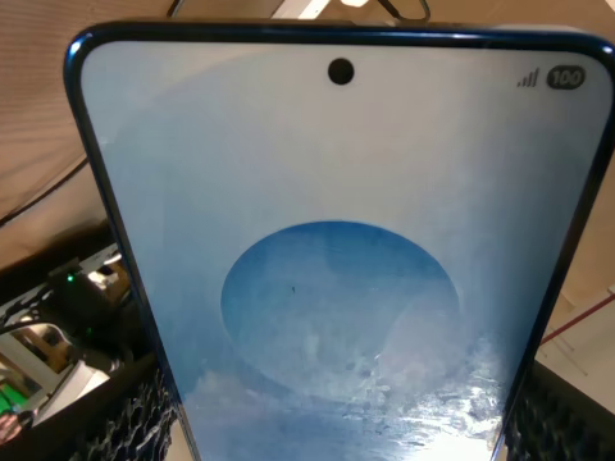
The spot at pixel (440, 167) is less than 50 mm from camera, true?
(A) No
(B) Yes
A

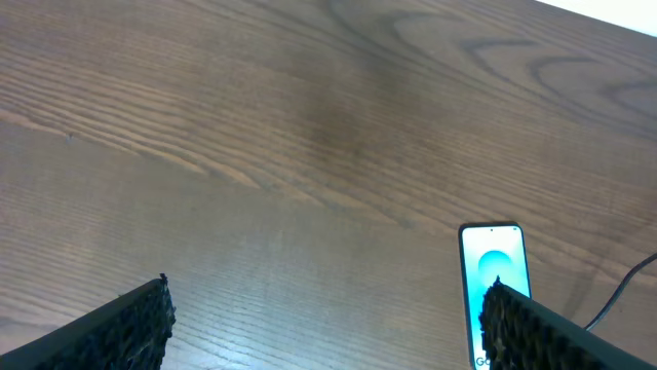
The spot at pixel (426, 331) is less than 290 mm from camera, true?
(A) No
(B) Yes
A

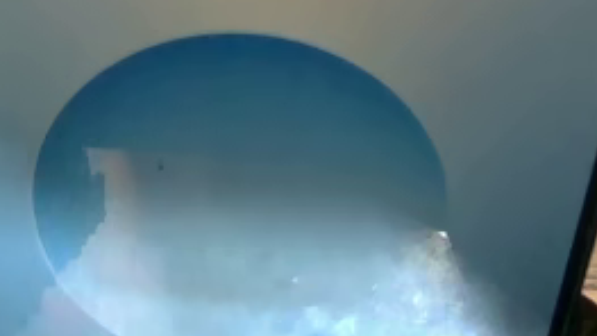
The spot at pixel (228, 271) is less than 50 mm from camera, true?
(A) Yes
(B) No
B

